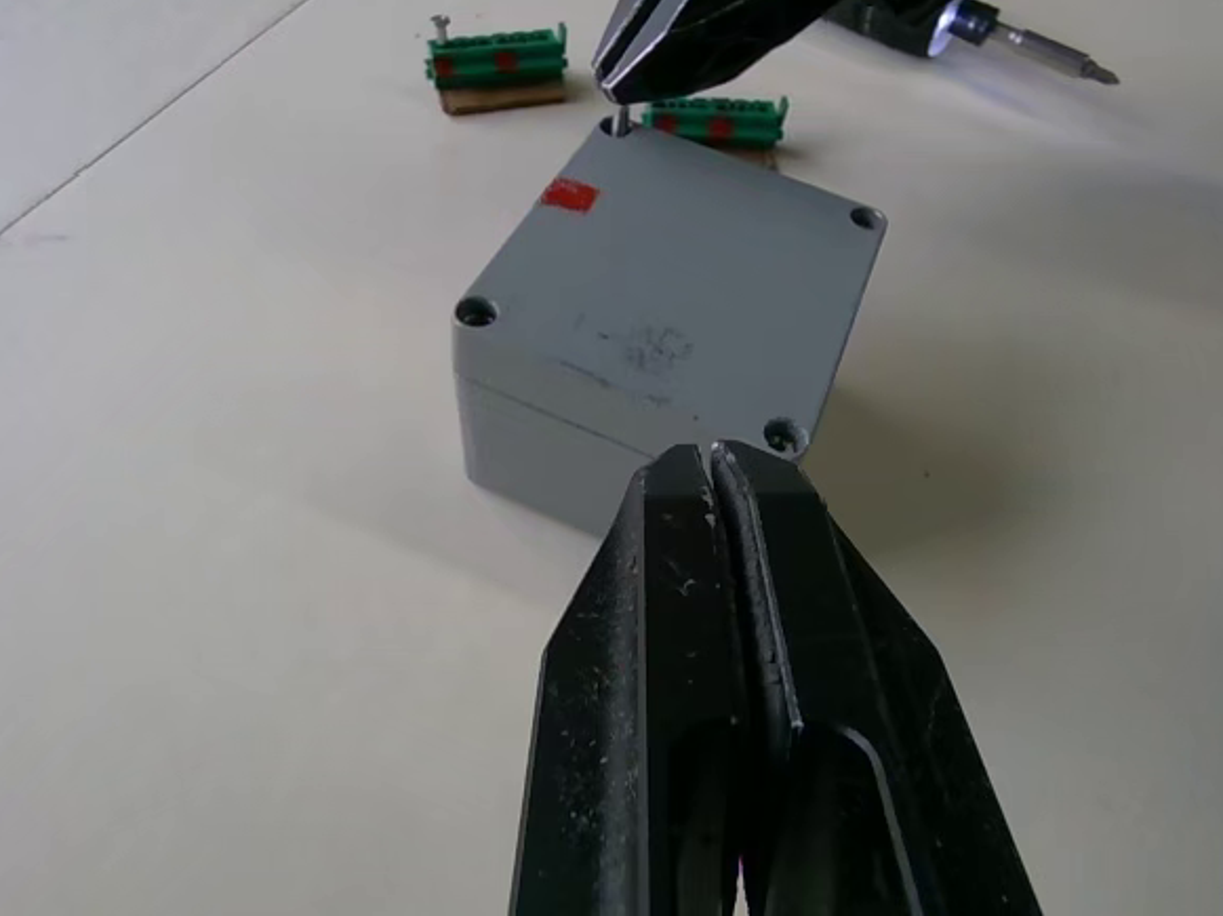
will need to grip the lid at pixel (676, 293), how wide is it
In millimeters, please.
Around 71 mm across.
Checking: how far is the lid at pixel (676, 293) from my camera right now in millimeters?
168 mm or so.
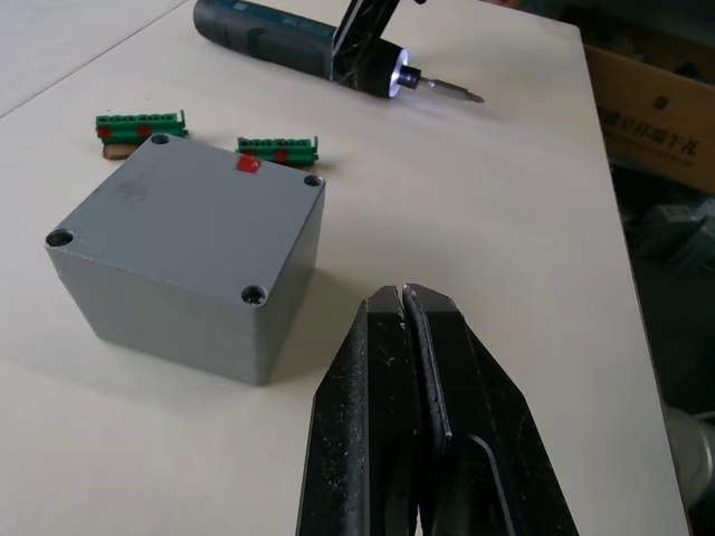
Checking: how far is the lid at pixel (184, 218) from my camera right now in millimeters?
156 mm or so.
